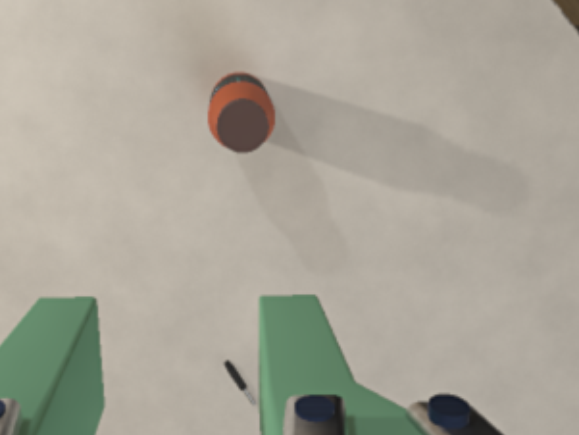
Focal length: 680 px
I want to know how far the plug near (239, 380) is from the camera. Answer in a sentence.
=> By my estimate, the plug near (239, 380) is 560 millimeters from the camera.
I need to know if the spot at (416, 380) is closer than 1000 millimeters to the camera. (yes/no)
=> yes
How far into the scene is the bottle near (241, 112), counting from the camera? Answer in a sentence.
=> The bottle near (241, 112) appears at a camera distance of 388 millimeters.
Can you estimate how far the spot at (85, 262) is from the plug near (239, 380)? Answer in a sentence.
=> Going straight from the plug near (239, 380) to the spot at (85, 262) covers 157 millimeters.
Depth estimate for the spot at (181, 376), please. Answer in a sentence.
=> The camera sees the spot at (181, 376) at a depth of 562 millimeters.
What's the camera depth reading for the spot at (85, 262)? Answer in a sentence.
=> The depth of the spot at (85, 262) is 527 millimeters.
